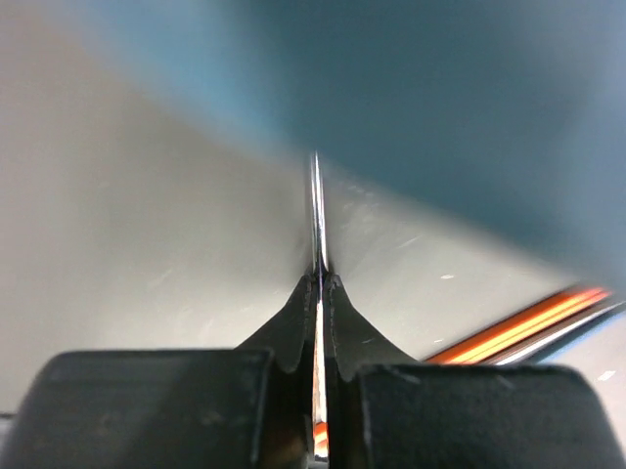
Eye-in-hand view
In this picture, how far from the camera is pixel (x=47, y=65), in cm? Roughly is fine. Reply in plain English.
Seen from the camera, pixel (x=47, y=65) lies at a depth of 10 centimeters.
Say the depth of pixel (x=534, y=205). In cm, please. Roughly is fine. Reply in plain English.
Pixel (x=534, y=205) lies at roughly 14 centimeters from the camera.
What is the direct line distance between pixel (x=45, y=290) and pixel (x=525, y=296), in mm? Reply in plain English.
Straight-line distance, pixel (x=45, y=290) to pixel (x=525, y=296): 196 millimeters.
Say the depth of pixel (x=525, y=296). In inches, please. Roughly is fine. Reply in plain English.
In camera coordinates, pixel (x=525, y=296) has a depth of 7 inches.
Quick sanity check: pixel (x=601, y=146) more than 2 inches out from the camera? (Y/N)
Y
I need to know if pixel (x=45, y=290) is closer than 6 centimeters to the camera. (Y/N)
N
